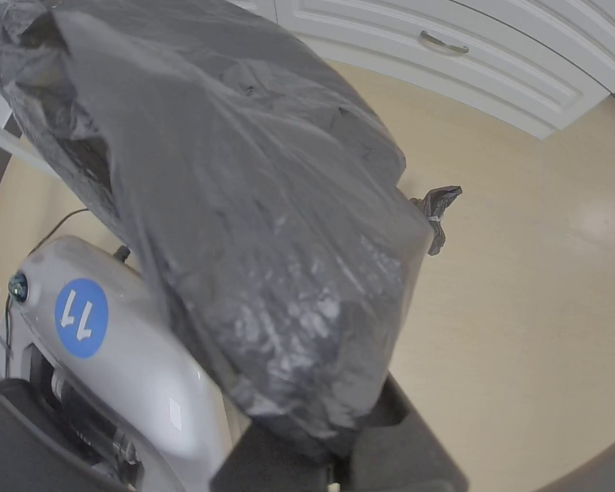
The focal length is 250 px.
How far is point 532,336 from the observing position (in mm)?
444

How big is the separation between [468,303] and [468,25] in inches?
22.31

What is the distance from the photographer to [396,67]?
0.479 meters

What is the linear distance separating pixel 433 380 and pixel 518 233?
385 millimetres

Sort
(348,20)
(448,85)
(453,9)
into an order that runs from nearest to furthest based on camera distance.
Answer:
(453,9) < (348,20) < (448,85)

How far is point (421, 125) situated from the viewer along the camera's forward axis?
1.659 ft

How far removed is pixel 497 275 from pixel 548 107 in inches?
16.76

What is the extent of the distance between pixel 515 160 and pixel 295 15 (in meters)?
0.664

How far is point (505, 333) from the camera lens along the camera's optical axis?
17.75 inches

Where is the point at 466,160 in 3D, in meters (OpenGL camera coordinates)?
(0.377, 0.192, -0.491)

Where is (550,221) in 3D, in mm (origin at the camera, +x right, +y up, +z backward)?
(620, 35, -462)

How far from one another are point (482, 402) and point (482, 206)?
1.469 ft

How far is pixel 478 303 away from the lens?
46.2cm

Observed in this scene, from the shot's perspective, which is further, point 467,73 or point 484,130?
point 484,130

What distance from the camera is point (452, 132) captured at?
500 mm

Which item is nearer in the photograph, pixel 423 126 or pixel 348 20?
pixel 348 20

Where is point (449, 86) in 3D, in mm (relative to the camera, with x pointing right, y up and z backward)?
(349, 383, -466)

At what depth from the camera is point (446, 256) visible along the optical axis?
47.4cm

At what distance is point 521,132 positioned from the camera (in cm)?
48.6

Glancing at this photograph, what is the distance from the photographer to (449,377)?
452mm

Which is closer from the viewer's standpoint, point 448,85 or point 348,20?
point 348,20

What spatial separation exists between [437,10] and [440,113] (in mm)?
258

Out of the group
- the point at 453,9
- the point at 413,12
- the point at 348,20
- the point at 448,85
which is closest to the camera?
the point at 453,9
